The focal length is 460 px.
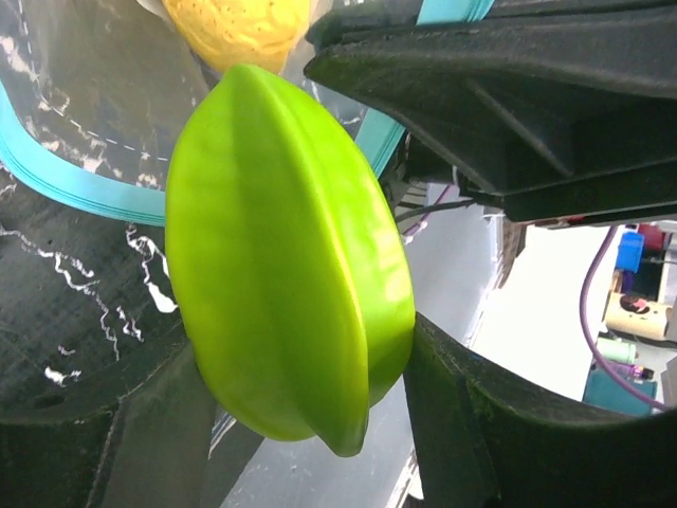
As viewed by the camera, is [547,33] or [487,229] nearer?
[547,33]

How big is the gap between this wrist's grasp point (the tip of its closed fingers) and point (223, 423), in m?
0.220

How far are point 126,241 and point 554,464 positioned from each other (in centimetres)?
23.2

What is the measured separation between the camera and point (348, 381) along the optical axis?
0.317 ft

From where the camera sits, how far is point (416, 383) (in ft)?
0.370

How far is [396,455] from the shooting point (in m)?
0.671

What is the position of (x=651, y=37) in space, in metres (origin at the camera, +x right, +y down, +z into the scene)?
(0.064, -0.044, 0.095)

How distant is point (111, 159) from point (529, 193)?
19.0 cm

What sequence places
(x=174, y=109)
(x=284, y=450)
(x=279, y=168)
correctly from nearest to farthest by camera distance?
(x=279, y=168) → (x=174, y=109) → (x=284, y=450)

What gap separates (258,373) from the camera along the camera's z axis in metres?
0.104

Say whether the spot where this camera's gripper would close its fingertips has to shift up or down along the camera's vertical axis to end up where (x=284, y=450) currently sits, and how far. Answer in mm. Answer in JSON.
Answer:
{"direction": "down", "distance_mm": 157}

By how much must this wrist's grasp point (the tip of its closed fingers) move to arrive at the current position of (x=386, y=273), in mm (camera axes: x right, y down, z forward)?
(20, -15, -47)

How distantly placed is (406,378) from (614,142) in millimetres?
84

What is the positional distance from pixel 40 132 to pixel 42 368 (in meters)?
0.110

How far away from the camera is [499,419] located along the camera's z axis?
64 mm

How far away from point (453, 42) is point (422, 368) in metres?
0.072

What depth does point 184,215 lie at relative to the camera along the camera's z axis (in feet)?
0.325

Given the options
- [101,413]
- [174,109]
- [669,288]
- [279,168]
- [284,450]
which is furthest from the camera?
[669,288]

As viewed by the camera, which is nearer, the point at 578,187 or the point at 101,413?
the point at 101,413

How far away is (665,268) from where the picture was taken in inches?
118.57

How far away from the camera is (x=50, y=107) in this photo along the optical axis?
19.3cm

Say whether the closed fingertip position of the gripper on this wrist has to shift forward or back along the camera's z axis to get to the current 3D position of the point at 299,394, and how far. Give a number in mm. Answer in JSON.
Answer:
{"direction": "back", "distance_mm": 46}

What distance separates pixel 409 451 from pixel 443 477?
69.2 centimetres

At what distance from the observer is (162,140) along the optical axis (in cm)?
24.4

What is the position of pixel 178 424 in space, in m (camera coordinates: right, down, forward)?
(-0.032, 0.034, 0.089)

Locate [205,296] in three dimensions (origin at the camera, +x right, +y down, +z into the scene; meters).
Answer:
(-0.030, 0.010, 0.101)
